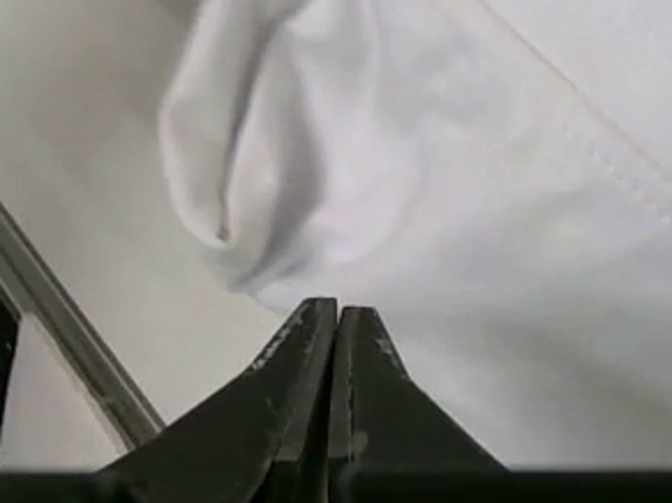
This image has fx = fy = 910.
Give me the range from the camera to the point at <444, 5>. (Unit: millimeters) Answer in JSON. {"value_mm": 213}
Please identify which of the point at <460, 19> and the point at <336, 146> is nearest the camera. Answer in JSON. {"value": "point at <460, 19>"}
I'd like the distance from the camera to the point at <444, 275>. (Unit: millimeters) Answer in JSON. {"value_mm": 217}
